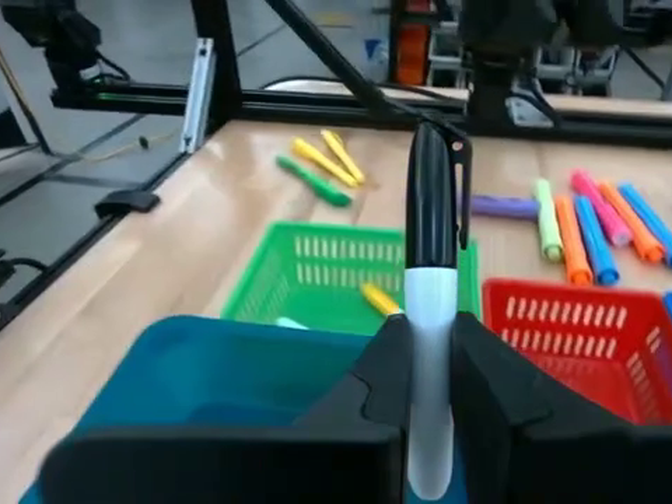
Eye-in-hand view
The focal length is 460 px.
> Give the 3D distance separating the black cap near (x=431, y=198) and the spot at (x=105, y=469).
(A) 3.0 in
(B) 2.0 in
A
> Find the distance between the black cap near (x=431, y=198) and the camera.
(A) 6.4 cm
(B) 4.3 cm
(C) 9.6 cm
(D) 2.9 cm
C
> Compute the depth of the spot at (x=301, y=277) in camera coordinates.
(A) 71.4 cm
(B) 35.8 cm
B
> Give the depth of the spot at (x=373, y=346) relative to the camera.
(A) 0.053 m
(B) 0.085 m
B
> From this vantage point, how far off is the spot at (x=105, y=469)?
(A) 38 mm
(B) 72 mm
A
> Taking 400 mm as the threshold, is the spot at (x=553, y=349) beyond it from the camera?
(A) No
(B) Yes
A
